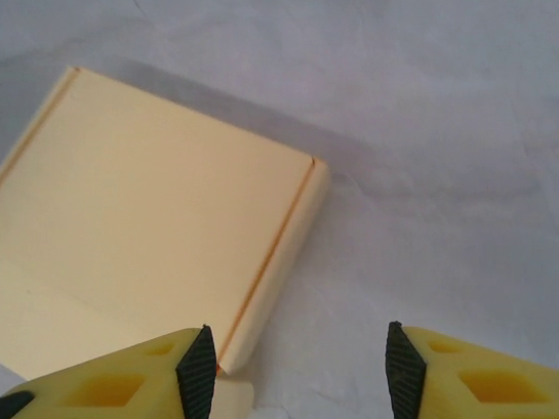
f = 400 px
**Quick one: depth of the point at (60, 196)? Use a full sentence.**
Looking through the camera, the point at (60, 196) is about 19.8 centimeters away.

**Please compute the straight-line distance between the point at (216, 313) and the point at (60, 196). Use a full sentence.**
The distance separating the point at (216, 313) and the point at (60, 196) is roughly 9.8 centimeters.

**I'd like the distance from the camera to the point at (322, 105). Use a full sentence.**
The estimated depth of the point at (322, 105) from the camera is 23.8 centimeters.

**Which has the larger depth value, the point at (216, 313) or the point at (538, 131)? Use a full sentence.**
Of the pair the point at (216, 313) and the point at (538, 131), the one farther out is the point at (538, 131).

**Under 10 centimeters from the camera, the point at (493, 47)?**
Nope

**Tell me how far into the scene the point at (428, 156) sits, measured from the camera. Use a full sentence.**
In this image, the depth of the point at (428, 156) is roughly 21.9 centimeters.

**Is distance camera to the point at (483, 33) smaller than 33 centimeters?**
Yep

